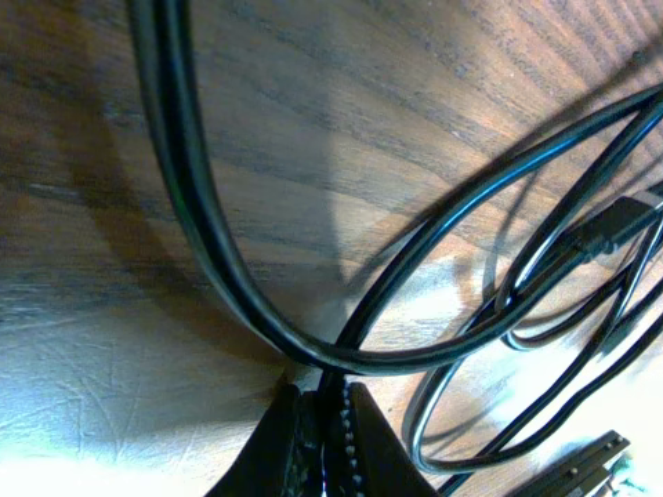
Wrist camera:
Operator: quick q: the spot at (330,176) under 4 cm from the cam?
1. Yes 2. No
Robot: 2
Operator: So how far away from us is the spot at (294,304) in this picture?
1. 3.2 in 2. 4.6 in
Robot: 1
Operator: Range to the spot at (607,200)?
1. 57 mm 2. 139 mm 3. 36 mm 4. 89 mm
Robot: 2
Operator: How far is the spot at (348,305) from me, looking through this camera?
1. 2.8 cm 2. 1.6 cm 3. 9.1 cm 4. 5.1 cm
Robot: 3
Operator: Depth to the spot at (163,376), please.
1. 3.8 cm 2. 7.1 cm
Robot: 2
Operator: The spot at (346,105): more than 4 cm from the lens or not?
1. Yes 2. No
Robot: 1
